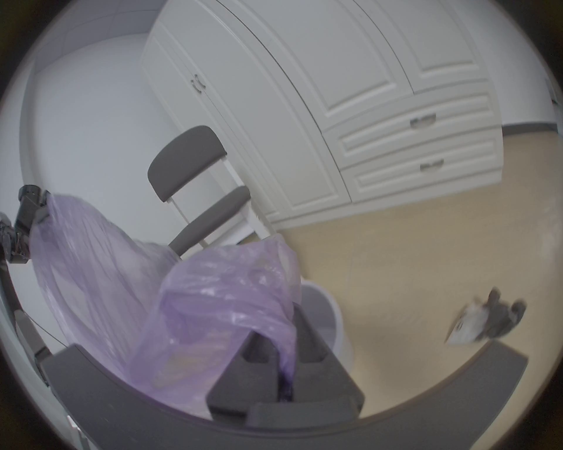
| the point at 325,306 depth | 266 millimetres |
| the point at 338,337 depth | 177 millimetres |
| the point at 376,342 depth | 293 millimetres |
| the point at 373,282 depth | 437 millimetres |
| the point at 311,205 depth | 846 millimetres |
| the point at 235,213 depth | 338 millimetres |
